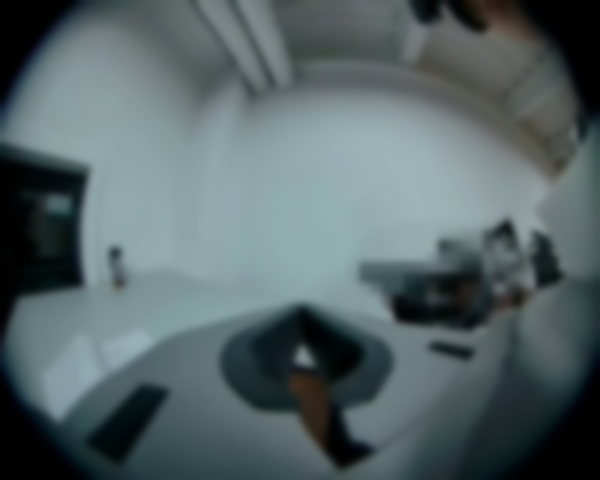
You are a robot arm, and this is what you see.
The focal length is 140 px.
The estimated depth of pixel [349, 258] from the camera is 82 cm.
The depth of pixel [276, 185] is 90 cm.
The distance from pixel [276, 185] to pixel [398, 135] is 93 cm.
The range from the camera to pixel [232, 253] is 96 cm.
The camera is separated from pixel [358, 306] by 81 cm.
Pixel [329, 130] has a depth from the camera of 83 cm.
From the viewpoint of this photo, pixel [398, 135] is 74 cm away.
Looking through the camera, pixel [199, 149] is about 77 cm away.
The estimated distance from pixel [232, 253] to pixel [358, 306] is 93 cm.
